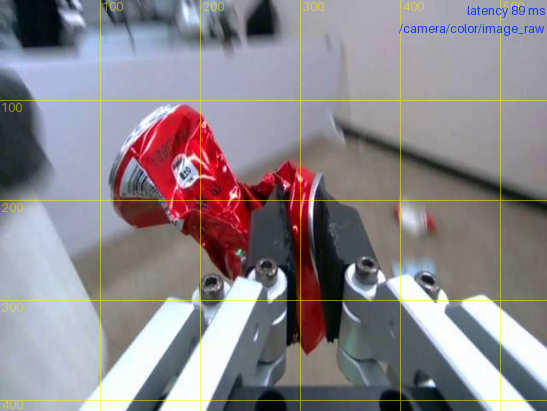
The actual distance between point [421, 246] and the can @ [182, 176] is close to 1.05m.
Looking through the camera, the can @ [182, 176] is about 0.13m away.
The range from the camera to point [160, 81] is 0.84m.
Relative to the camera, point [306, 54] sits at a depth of 1.32m.
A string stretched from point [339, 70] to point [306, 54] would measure 0.33m.
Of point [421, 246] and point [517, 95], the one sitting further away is point [517, 95].
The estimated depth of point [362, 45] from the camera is 1.52m.
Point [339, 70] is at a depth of 1.57m.
